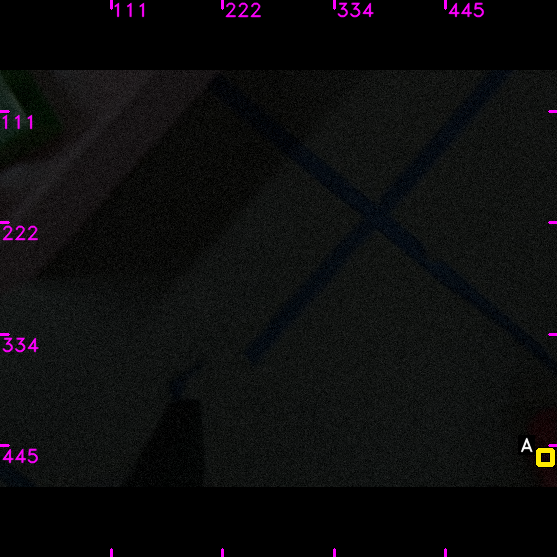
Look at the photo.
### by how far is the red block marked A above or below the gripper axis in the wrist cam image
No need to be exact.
down 0.09 metres

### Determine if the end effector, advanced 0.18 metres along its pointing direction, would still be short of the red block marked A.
no

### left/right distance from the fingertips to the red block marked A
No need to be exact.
right 0.09 metres

